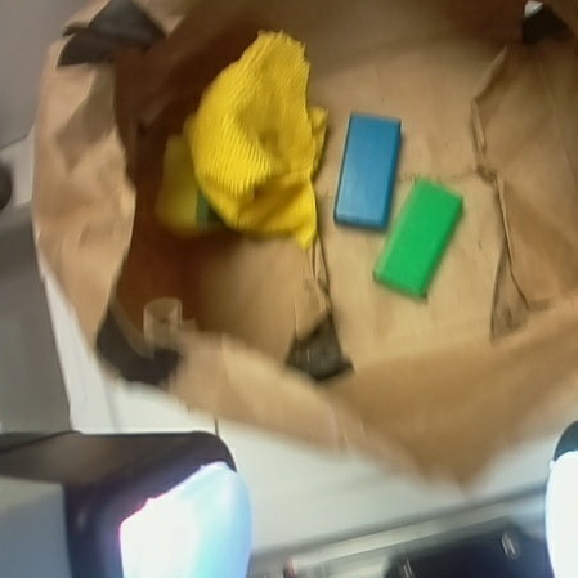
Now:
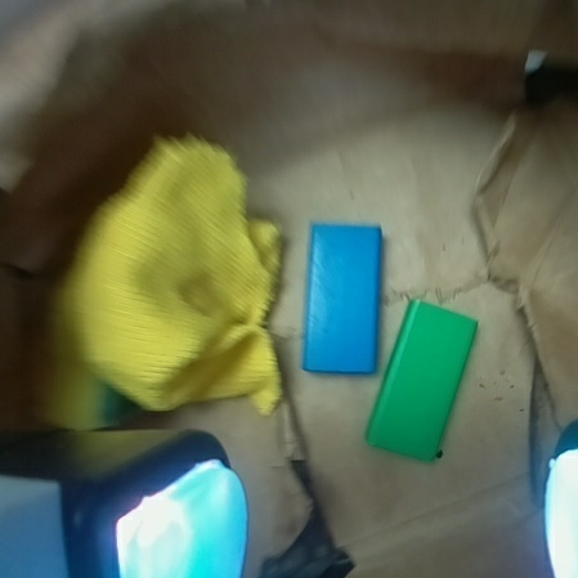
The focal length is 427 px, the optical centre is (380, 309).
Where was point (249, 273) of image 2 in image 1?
[304, 140]
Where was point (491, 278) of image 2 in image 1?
[478, 171]
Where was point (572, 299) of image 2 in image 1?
[539, 193]
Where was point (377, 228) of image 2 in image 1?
[398, 122]
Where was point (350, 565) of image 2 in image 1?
[351, 365]
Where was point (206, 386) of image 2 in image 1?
[264, 220]
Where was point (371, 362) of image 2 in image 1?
[383, 215]
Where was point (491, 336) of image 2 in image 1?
[474, 214]
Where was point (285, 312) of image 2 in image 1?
[324, 179]
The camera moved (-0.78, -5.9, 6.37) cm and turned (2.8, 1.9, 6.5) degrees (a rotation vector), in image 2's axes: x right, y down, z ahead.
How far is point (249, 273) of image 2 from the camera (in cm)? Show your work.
Same point in image 1: (304, 140)
Lens distortion: small
With the camera's turn undone = (304, 140) rotated by (-2.8, -1.9, -6.5) degrees = (273, 173)
Shift in y = 173 - 273 = -100 px
Pixels from centre = 173 - 309 = -136 px
Depth = (focal length * move down - pixels from centre * move ahead) / shift = (427 * (-5.9) - (-136) * 6.37) / (-100) = (-2519.3 - (-866.32)) / (-100) = -1652.98 / (-100) = 16.5 cm
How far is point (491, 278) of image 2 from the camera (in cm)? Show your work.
Same point in image 1: (478, 171)
Lens distortion: small
With the camera's turn undone = (478, 171) rotated by (-2.8, -1.9, -6.5) degrees = (447, 185)
Shift in y = 185 - 278 = -93 px
Pixels from centre = 185 - 309 = -124 px
Depth = (focal length * move down - pixels from centre * move ahead) / shift = (427 * (-5.9) - (-124) * 6.37) / (-93) = (-2519.3 - (-789.88)) / (-93) = -1729.42 / (-93) = 18.6 cm
